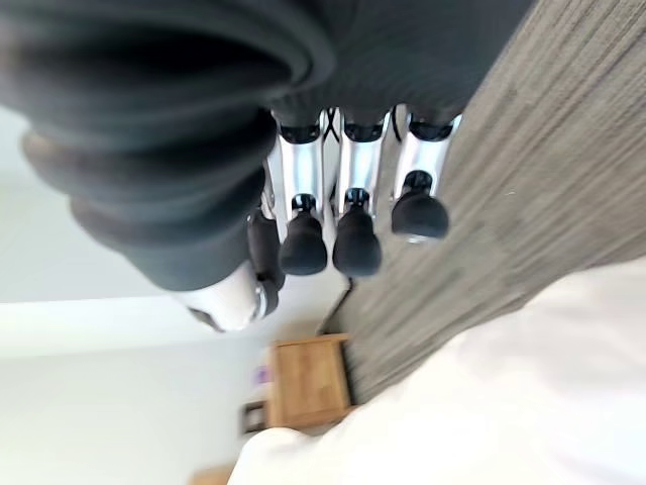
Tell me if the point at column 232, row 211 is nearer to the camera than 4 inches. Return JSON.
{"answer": true}
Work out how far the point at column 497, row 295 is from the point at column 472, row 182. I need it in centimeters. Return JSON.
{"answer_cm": 29.3}
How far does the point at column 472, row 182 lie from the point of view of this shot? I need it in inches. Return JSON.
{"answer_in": 32.4}
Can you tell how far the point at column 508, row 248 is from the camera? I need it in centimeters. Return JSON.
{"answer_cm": 73.9}
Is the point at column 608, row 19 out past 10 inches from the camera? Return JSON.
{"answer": true}
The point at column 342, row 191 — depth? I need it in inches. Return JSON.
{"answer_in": 5.8}
